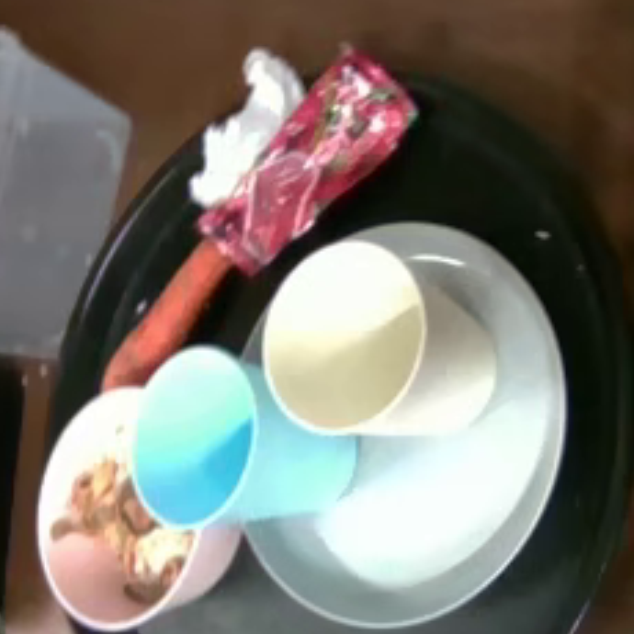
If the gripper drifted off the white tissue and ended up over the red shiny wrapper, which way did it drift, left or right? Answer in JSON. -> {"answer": "right"}
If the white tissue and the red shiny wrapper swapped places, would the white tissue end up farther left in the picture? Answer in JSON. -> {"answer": "no"}
